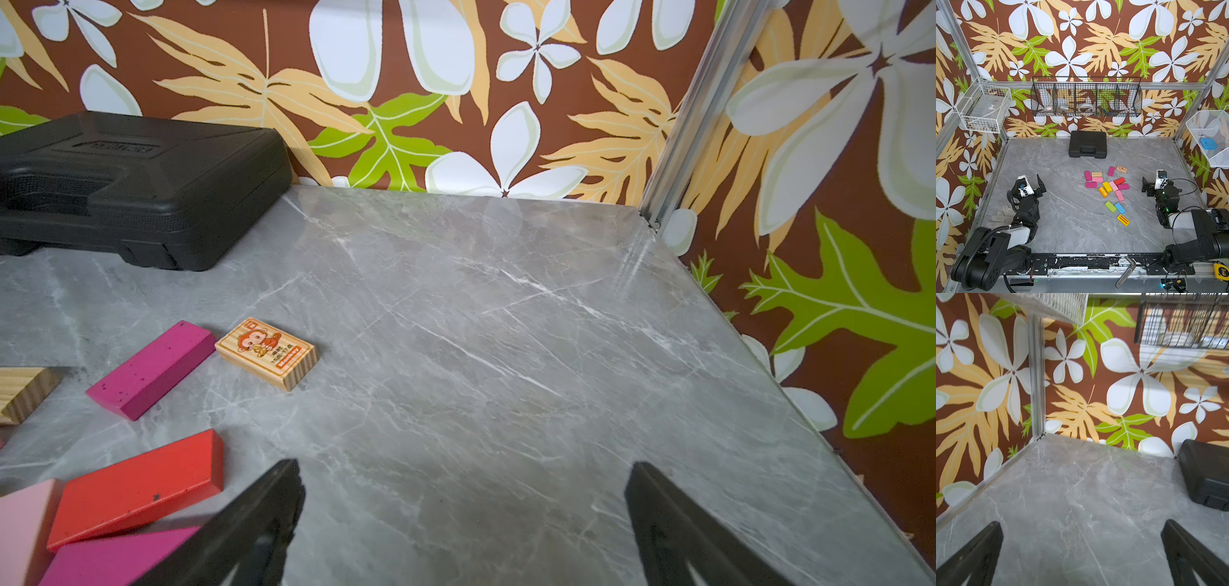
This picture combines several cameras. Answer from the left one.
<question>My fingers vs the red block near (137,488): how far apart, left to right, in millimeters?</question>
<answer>161 millimeters left</answer>
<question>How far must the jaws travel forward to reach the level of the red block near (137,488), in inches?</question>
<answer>about 1.6 inches</answer>
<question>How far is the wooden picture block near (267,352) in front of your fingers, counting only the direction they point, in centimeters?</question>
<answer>about 11.7 centimeters</answer>
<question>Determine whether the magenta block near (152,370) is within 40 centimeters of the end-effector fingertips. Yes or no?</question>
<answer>yes</answer>
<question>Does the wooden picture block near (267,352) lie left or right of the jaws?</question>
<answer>left</answer>
